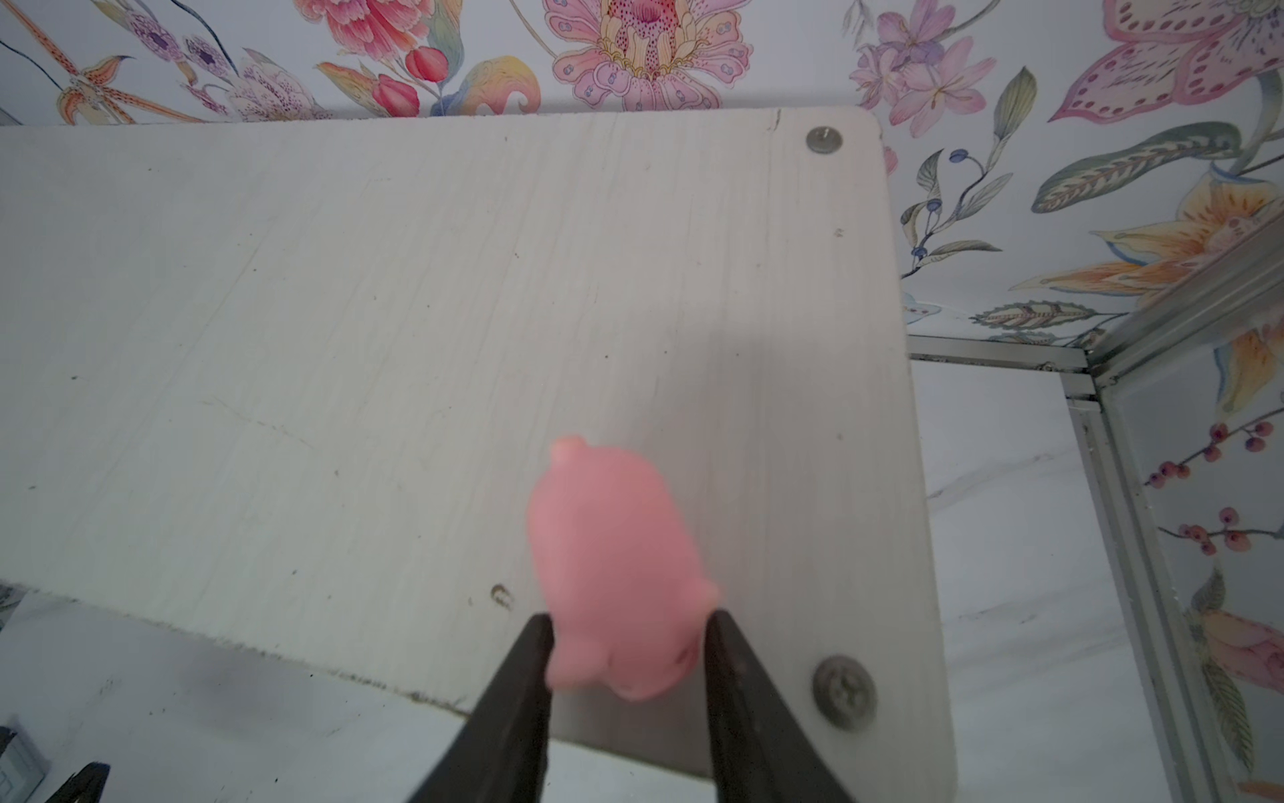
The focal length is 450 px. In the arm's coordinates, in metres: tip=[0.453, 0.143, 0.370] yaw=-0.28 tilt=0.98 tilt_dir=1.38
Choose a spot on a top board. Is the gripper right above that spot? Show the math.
Top board: pixel (318, 319)
Spot straight below the gripper: (630, 640)
Offset right in the picture: about -0.114 m
Offset up in the picture: about 0.094 m
Picture right, in the arm's axes = (cos(yaw), sin(yaw)) = (cos(-0.28), sin(-0.28)) = (0.961, -0.276)
Picture up, in the arm's axes = (-sin(yaw), cos(yaw)) = (0.276, 0.961)
Move = offset right * picture right + offset up * picture up = -0.114 * (0.961, -0.276) + 0.094 * (0.276, 0.961) = (-0.084, 0.122) m
Target = tip + move = (0.453, 0.143) + (-0.084, 0.122) = (0.369, 0.265) m
Distance to move = sqrt((-0.084)^2 + 0.122^2) = 0.148 m
Lined up (within 0.02 m)? 0.148 >= 0.02, so no
